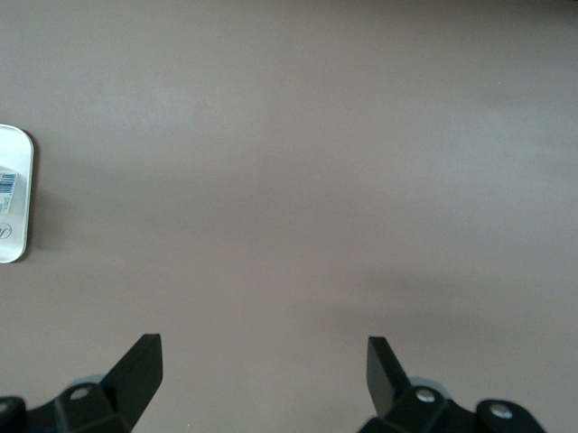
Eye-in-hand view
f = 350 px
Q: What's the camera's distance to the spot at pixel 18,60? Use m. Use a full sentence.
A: The spot at pixel 18,60 sits 0.534 m from the camera.
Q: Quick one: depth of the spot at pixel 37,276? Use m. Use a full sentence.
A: The distance from the camera to the spot at pixel 37,276 is 0.577 m.
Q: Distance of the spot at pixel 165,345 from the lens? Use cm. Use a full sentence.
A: Along the camera's viewing axis, the spot at pixel 165,345 is 59.6 cm out.
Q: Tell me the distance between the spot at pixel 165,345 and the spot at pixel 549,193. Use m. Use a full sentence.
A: Between the spot at pixel 165,345 and the spot at pixel 549,193, the distance is 0.695 m.
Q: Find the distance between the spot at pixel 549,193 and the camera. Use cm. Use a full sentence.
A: Relative to the camera, the spot at pixel 549,193 sits at a depth of 57.5 cm.
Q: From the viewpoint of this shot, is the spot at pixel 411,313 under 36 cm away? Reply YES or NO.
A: NO
